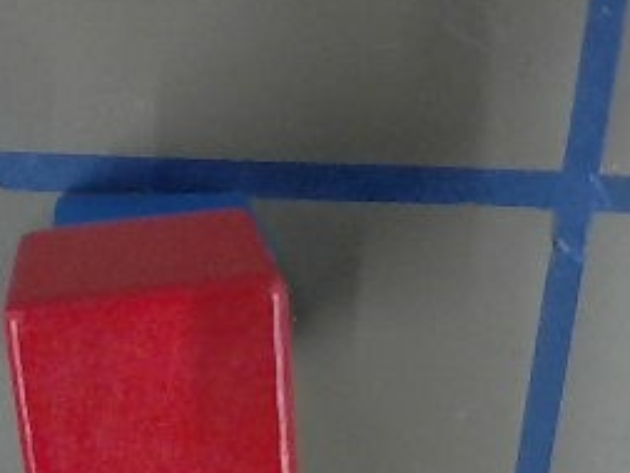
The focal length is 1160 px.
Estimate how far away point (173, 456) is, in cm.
21.0
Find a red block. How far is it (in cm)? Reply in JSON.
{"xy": [145, 324], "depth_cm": 20.3}
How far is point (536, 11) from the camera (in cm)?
28.3
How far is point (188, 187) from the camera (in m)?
0.291
